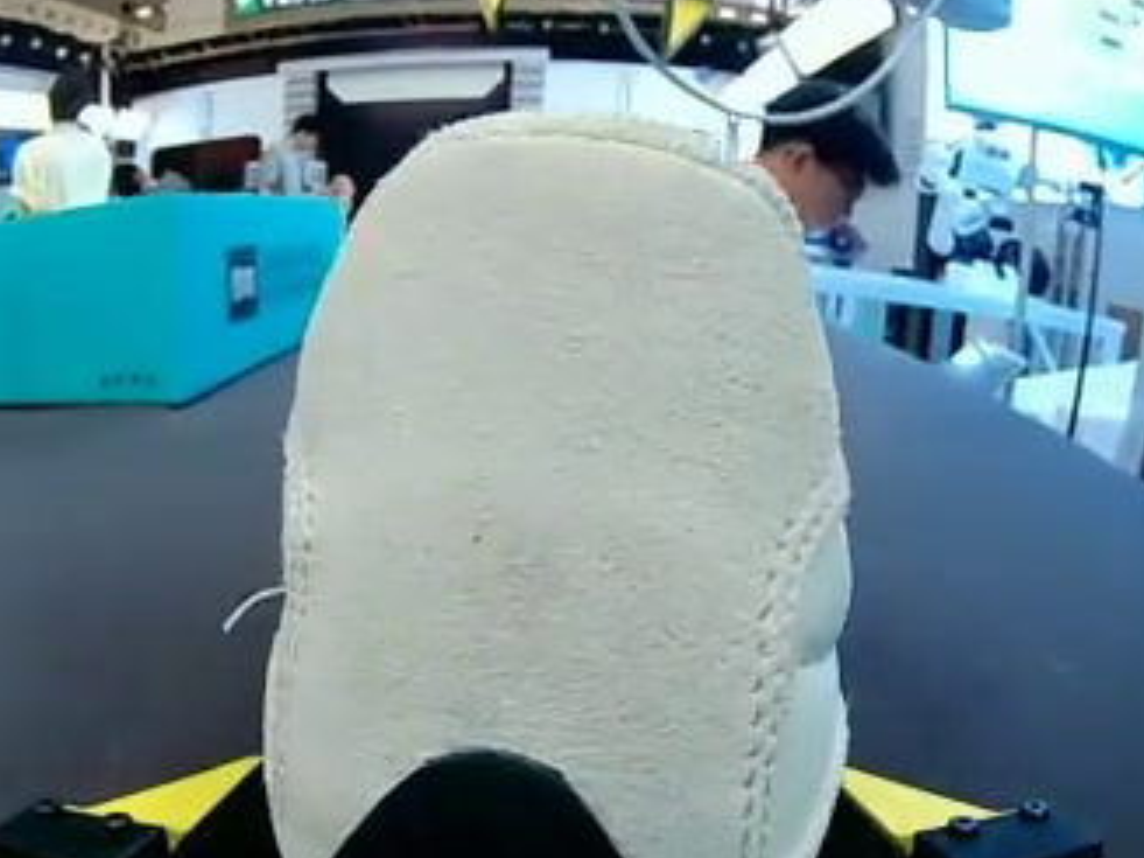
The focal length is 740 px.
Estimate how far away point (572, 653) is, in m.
0.062
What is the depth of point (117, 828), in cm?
6.8
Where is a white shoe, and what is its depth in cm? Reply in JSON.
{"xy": [565, 502], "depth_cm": 6.3}
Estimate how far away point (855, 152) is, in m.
1.041
